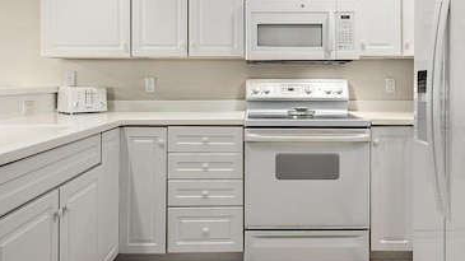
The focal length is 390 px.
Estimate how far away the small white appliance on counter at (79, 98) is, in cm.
285.9
